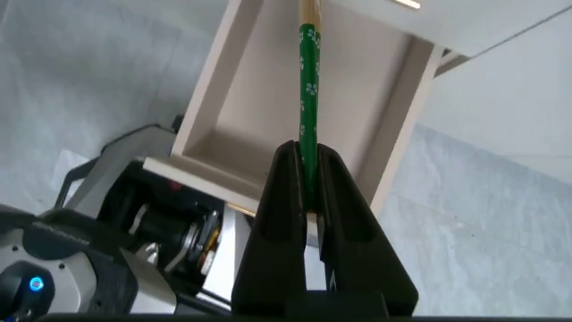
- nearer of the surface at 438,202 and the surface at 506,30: surface at 506,30
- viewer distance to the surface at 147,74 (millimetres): 1027
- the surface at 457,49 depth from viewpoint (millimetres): 471
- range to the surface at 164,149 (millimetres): 676
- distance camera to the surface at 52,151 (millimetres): 1062
